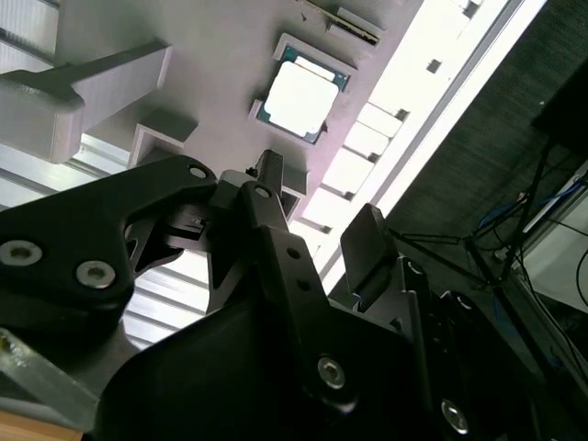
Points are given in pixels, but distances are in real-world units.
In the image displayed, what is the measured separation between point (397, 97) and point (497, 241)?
1.205 metres

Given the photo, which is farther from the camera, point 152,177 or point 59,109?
point 59,109

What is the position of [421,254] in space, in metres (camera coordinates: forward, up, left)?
(1.371, -0.141, -0.484)

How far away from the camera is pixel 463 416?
71 millimetres

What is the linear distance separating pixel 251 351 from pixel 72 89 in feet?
0.449

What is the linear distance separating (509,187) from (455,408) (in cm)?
135.9

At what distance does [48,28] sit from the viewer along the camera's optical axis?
255mm

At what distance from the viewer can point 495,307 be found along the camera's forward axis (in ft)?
4.901

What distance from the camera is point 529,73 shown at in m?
1.032

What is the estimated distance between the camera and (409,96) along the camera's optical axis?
27.2cm

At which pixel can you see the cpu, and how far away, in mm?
(301, 91), 251 mm

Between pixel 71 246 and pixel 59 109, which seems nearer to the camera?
pixel 71 246

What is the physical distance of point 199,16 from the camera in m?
0.243

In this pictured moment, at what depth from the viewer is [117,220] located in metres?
0.081

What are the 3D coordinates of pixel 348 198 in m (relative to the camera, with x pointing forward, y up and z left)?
(0.322, 0.017, -0.049)

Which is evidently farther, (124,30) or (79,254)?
(124,30)

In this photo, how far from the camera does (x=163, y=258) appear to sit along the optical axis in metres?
0.111

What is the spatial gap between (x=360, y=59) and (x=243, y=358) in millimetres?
235
